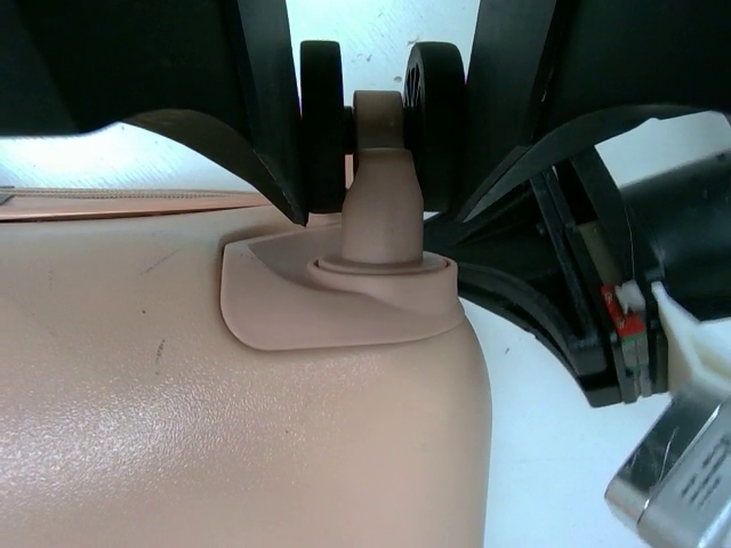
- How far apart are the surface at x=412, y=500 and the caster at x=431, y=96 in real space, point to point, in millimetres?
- About 111 millimeters.
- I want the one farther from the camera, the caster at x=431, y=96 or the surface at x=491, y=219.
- The surface at x=491, y=219.
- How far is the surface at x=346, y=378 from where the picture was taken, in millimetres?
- About 113 millimeters.
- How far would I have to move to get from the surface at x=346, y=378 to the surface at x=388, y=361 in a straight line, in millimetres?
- About 11 millimeters.
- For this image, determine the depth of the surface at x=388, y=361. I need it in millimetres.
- About 114 millimeters.
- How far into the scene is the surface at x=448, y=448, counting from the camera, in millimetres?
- About 119 millimeters.
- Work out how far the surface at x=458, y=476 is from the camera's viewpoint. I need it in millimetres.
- About 122 millimeters.
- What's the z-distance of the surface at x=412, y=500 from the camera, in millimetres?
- About 118 millimeters.
